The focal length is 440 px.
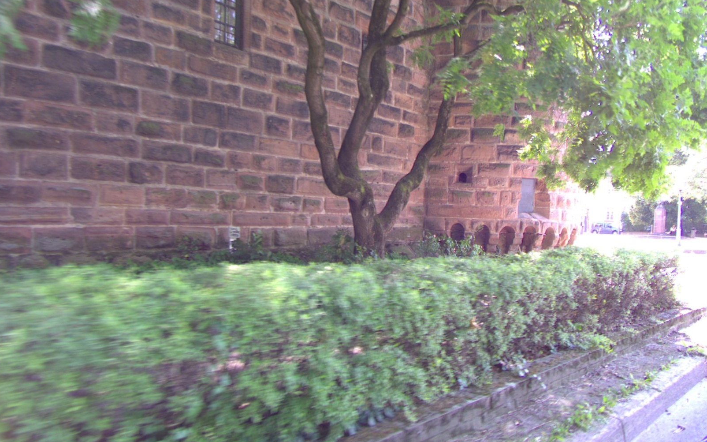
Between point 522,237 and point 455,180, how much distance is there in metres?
2.67

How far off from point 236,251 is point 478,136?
7584 mm

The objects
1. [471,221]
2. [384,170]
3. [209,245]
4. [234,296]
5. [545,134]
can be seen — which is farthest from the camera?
[471,221]

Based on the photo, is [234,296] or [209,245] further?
[209,245]

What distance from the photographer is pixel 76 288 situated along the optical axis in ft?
19.7

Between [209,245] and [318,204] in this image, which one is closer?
[209,245]

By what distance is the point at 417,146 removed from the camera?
12.4 metres

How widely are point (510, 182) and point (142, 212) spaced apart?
939 centimetres

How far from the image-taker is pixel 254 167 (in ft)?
30.5

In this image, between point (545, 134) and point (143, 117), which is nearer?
point (545, 134)

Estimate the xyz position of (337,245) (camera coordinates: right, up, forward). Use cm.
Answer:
(-31, -48, 875)

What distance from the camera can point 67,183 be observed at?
721cm

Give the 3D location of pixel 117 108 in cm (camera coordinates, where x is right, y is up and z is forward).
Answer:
(-406, 186, 762)

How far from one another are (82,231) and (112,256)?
0.60 metres

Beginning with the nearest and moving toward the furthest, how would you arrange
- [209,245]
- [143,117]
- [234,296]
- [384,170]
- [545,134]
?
[234,296]
[545,134]
[143,117]
[209,245]
[384,170]

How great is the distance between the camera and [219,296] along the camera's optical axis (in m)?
6.51

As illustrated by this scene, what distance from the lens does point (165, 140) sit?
818 cm

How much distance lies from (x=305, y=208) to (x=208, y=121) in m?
2.79

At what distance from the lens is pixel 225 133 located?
29.0 ft

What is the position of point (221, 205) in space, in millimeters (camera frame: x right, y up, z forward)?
(-2638, 303, 8829)

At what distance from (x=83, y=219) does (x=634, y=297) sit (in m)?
8.34

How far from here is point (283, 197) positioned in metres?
9.67

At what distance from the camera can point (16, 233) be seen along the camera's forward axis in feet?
22.3
